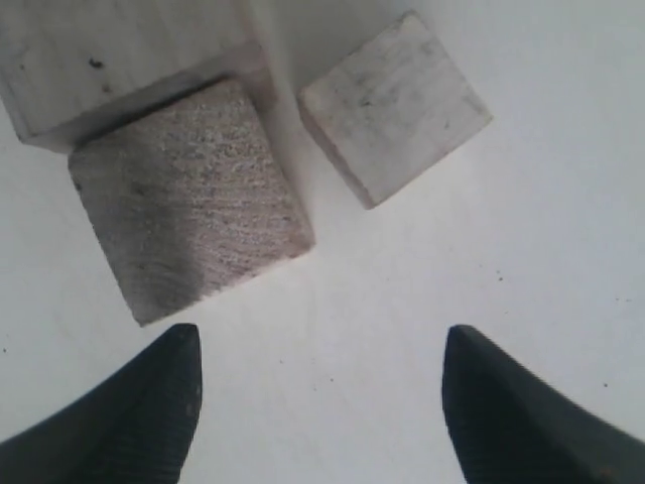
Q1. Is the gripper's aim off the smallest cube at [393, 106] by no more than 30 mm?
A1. nope

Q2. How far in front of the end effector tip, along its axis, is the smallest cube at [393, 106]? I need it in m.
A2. 0.029 m

